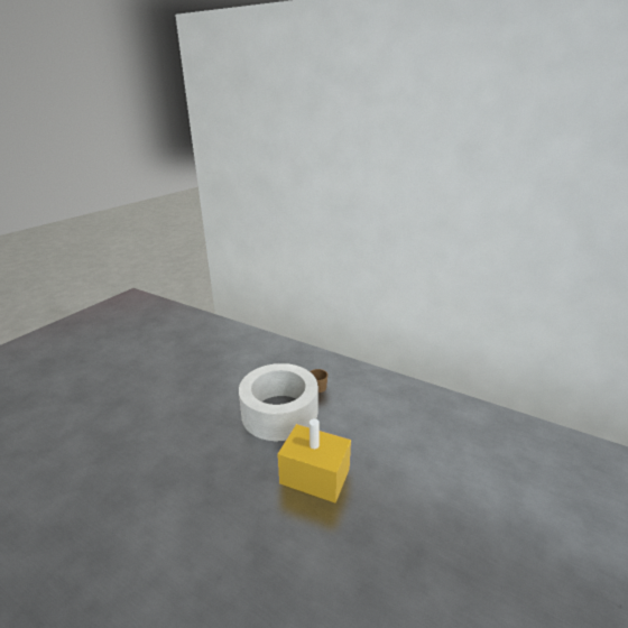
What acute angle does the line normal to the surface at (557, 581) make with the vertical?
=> approx. 0 deg
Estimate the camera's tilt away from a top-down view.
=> approx. 62 deg
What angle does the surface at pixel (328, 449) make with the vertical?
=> approx. 90 deg
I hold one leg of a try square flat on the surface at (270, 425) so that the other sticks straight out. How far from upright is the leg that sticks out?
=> approx. 90 deg
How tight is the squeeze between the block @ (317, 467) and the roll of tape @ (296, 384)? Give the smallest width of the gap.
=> approx. 2.5 cm
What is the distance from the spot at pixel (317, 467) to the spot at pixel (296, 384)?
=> approx. 17.4 cm
